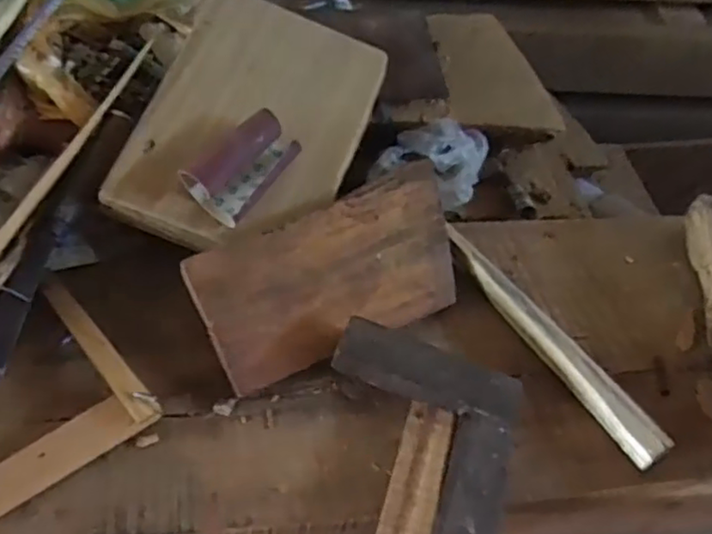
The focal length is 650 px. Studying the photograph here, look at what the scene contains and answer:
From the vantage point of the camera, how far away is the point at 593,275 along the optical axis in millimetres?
649

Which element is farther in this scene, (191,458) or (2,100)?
(2,100)

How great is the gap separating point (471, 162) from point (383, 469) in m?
0.335

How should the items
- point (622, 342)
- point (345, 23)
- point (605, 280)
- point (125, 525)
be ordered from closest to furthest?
1. point (125, 525)
2. point (622, 342)
3. point (605, 280)
4. point (345, 23)

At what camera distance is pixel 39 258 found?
0.546 metres

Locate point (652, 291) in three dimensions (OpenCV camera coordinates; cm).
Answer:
(28.3, 2.3, 63.6)

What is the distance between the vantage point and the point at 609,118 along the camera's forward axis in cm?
128.9

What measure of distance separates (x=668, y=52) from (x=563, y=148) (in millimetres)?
362

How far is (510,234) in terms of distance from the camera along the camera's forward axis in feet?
2.242

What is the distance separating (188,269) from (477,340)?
0.253 m

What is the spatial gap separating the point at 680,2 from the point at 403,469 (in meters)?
1.001

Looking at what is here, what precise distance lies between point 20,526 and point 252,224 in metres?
0.278

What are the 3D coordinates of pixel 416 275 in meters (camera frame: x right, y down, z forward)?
(0.054, 0.007, 0.578)

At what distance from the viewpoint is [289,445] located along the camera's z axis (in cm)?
48.5

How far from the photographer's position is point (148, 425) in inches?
18.50

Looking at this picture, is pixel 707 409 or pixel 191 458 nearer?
pixel 191 458

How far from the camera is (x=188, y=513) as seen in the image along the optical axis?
440 mm

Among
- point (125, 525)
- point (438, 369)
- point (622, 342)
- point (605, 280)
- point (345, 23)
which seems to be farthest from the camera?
point (345, 23)

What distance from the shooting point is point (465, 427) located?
0.486 metres

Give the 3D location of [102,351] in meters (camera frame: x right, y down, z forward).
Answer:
(-0.195, 0.065, 0.495)

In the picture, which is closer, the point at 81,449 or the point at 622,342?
the point at 81,449

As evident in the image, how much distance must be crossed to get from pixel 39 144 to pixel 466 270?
420mm

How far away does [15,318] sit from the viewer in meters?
0.516
